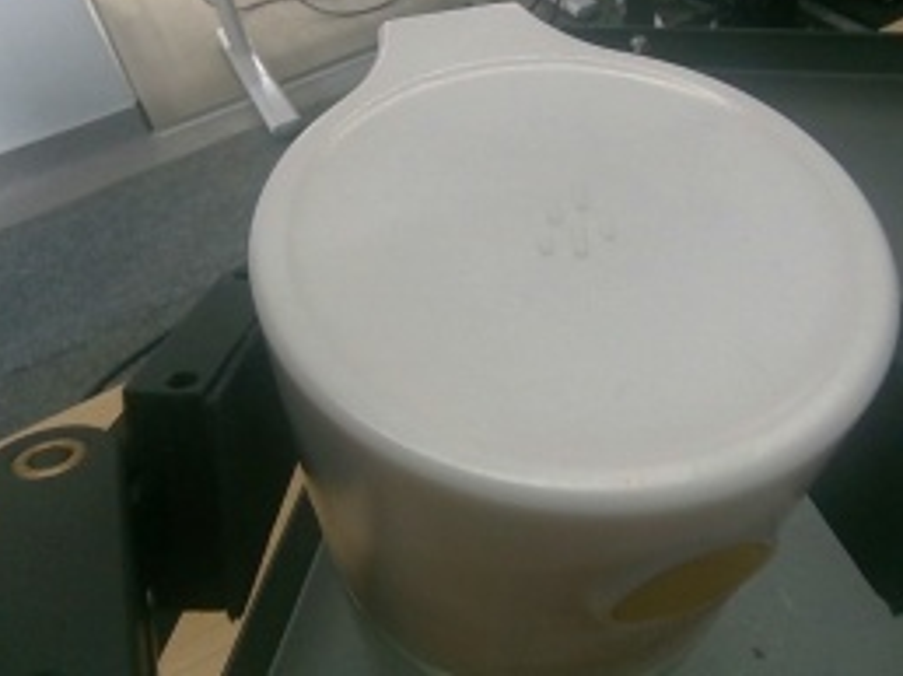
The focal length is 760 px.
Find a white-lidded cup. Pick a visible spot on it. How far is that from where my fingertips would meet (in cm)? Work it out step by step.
Where the fingertips would meet: pixel (536, 307), depth ≈ 11.4 cm
White-lidded cup: pixel (572, 309), depth ≈ 7.4 cm
Ahead = object depth − fingertip depth = 7.4 − 11.4 = -4.0 cm
Right of the fingertips ≈ 0.0 cm
Down from the fingertips ≈ -0.2 cm
Straight-line distance = √(ahead² + right² + down²) = √((-4.0)² + 0.0² + (-0.2)²) = 4.0 cm
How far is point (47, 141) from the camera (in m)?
1.651
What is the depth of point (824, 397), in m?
0.067
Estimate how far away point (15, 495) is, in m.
0.065
